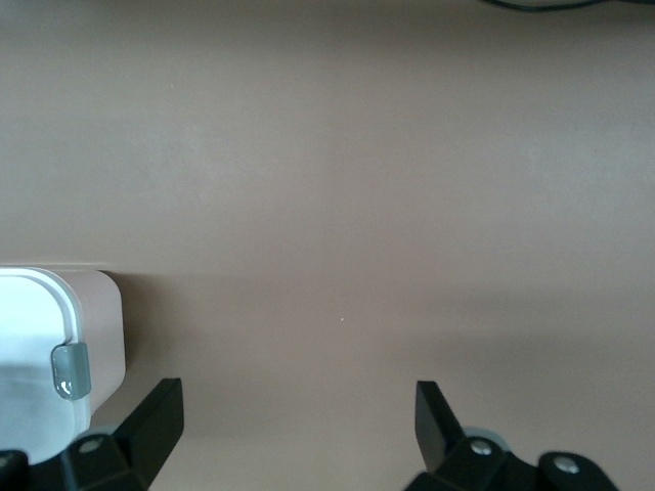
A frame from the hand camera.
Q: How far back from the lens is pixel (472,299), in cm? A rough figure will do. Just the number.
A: 58
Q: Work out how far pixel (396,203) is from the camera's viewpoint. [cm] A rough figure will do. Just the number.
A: 57
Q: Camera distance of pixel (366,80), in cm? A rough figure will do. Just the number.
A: 56
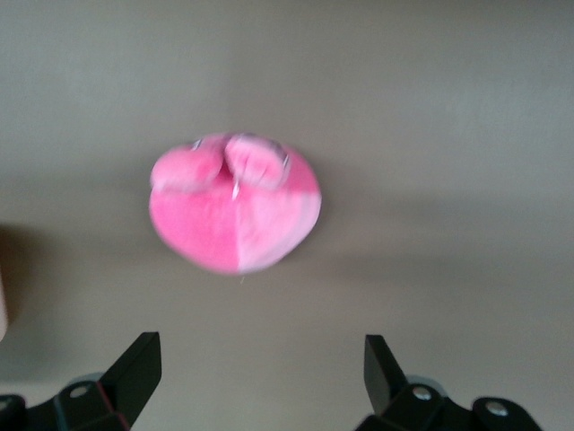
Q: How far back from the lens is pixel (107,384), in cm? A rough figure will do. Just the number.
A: 11
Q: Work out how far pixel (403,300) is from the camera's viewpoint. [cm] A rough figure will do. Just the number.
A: 50
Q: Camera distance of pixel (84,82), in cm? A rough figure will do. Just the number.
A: 42
